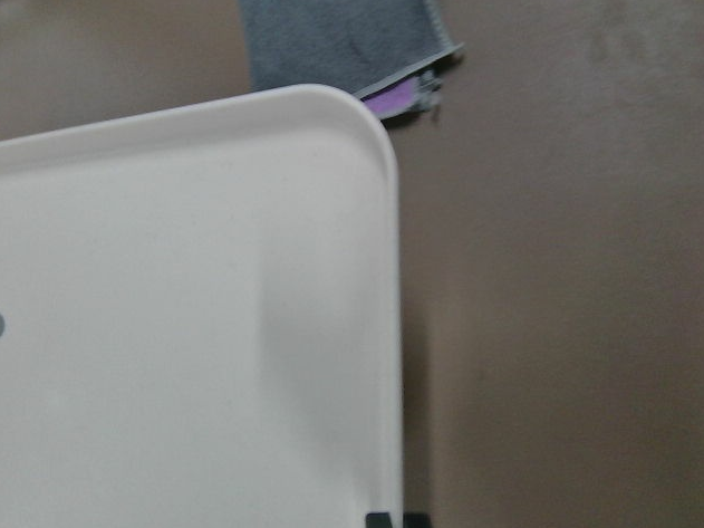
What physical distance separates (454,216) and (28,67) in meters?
0.39

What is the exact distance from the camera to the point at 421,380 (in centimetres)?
28.6

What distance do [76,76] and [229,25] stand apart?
0.481 ft

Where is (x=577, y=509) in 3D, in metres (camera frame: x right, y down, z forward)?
(0.108, 0.117, 0.246)

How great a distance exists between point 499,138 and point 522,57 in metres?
0.04

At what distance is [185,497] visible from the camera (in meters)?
0.20

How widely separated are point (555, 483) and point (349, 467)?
12.4cm

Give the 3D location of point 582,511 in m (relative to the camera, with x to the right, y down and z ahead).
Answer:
(0.110, 0.118, 0.245)

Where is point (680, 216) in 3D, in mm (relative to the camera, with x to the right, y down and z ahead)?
(154, -23, 241)

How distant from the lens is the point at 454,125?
0.934 feet

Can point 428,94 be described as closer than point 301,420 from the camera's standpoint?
No

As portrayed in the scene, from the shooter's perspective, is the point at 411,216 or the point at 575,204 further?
the point at 411,216

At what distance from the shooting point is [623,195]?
0.25 metres

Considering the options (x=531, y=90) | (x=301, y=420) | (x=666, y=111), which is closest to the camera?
(x=301, y=420)

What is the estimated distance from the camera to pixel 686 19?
0.24m

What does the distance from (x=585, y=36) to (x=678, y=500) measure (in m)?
0.23

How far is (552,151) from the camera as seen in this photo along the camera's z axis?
0.868ft

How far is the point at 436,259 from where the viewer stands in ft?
0.94

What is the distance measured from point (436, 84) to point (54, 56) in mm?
327

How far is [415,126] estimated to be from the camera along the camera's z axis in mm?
294

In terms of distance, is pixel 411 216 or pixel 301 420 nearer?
pixel 301 420

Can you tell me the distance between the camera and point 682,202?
241 millimetres

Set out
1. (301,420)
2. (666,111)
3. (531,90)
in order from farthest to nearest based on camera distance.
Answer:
(531,90), (666,111), (301,420)
